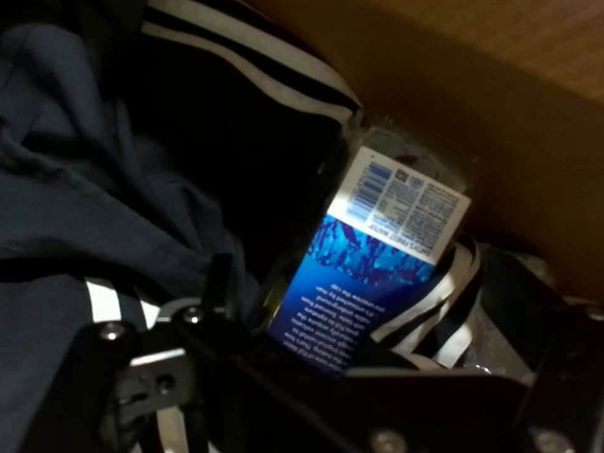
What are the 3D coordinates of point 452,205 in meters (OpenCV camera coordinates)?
(0.059, -0.008, 0.184)

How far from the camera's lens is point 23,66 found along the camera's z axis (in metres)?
0.171

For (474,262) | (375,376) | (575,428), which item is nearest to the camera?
(575,428)

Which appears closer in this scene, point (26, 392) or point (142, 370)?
point (142, 370)

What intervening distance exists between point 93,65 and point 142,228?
7.4cm

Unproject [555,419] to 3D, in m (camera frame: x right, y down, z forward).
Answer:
(0.041, 0.031, 0.077)

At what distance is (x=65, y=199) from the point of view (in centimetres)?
15.8

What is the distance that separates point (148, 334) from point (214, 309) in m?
0.018

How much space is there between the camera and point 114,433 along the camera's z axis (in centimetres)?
8.0

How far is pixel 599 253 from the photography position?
209 mm

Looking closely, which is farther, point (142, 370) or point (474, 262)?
point (474, 262)

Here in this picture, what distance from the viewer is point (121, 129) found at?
0.201m

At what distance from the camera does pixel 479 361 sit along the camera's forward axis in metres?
0.222

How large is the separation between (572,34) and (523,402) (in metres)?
0.102

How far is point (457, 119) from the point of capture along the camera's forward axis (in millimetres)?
192

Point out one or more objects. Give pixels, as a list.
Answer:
- clear bottle (362, 271)

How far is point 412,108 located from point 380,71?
22 mm

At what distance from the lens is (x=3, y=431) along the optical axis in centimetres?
14.5
